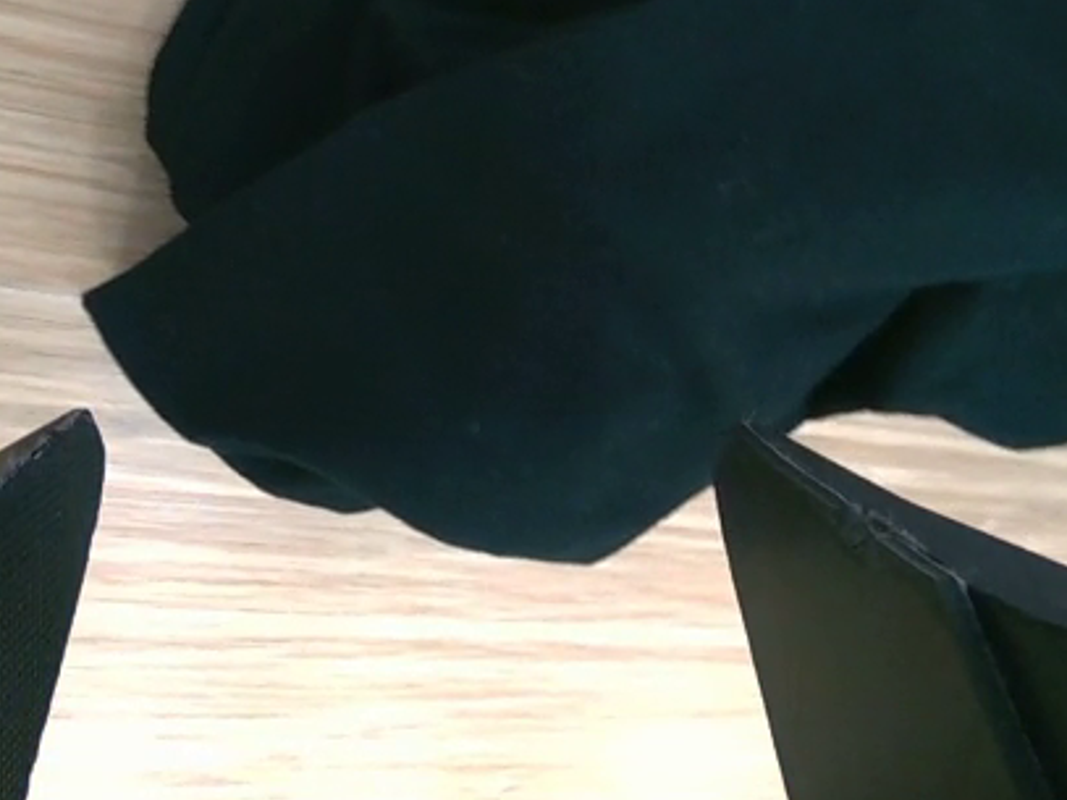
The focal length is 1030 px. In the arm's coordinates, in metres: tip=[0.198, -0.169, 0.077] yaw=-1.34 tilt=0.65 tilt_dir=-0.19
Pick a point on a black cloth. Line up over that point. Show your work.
Black cloth: pixel (609, 119)
Spot straight below the gripper: (371, 380)
Offset right in the picture ≈ 0.039 m
Offset up in the picture ≈ 0.042 m
Picture right, in the arm's axes = (cos(yaw), sin(yaw)) = (cos(-1.34), sin(-1.34)) = (0.229, -0.973)
Picture up, in the arm's axes = (-sin(yaw), cos(yaw)) = (0.973, 0.229)
Move = offset right · picture right + offset up · picture up = 0.039 · (0.229, -0.973) + 0.042 · (0.973, 0.229) = (0.050, -0.028) m
New position = tip + move = (0.198, -0.169) + (0.050, -0.028) = (0.248, -0.197) m
Length of the move = √(0.050² + (-0.028)²) = 0.057 m
Lined up before moving (within 0.02 m)? 0.057 ≥ 0.02, so no
